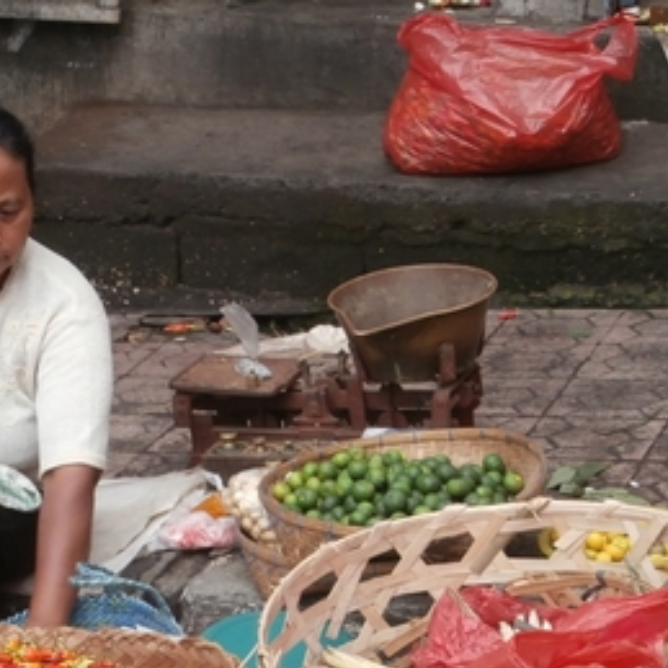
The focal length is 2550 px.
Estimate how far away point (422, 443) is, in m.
3.260
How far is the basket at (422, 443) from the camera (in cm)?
333.0
